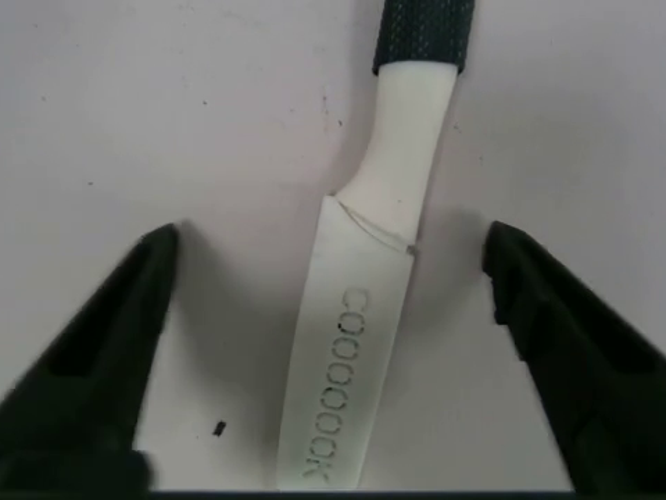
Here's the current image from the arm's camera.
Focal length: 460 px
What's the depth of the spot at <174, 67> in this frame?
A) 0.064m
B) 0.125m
B) 0.125m
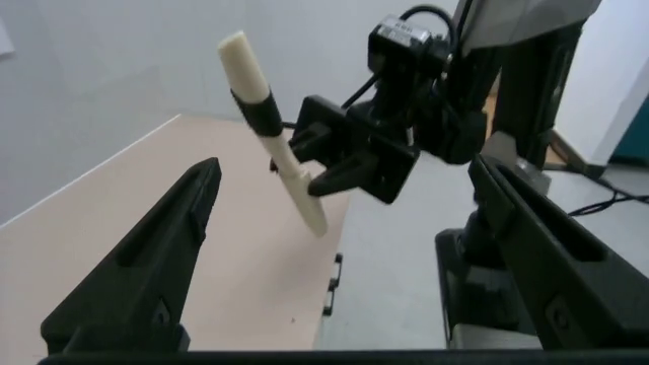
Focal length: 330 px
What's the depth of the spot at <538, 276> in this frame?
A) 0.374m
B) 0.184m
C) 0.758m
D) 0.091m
D) 0.091m
